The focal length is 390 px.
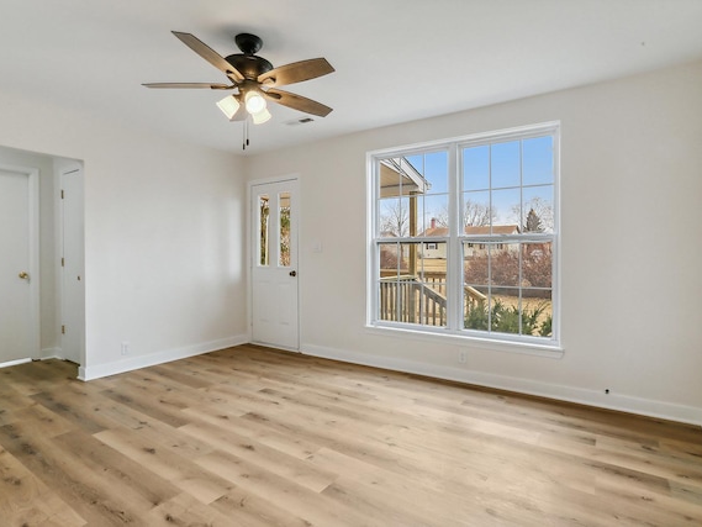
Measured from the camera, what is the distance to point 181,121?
156 inches

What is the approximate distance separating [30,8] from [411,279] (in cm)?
344

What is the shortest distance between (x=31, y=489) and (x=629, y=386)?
384 centimetres

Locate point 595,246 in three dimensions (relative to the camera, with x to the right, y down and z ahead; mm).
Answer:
(1907, -135, 3031)

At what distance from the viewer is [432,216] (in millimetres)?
3943

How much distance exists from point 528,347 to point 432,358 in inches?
35.9

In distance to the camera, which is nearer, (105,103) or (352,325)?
(105,103)

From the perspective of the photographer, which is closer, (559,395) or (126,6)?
(126,6)

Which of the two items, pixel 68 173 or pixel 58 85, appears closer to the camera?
pixel 58 85

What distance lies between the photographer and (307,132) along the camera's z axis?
4.32m

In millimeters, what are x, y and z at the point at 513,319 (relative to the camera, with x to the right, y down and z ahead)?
(1462, 498, 3496)

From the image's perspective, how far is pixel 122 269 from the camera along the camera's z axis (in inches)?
163

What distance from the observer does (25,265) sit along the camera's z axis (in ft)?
14.9

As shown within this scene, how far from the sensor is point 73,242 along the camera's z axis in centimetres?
444

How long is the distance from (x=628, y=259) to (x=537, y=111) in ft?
4.57

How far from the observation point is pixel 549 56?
2.61 m

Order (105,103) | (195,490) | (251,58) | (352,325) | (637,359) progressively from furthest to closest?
1. (352,325)
2. (105,103)
3. (637,359)
4. (251,58)
5. (195,490)

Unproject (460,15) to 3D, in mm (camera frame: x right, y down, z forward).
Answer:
(613, -1381, 2177)

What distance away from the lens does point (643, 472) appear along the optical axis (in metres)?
2.12

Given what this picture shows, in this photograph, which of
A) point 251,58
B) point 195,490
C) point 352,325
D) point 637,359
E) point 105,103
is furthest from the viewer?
point 352,325

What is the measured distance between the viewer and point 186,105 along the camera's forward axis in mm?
3521

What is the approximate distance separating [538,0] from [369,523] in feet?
8.92

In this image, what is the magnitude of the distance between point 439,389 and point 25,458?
9.61 ft
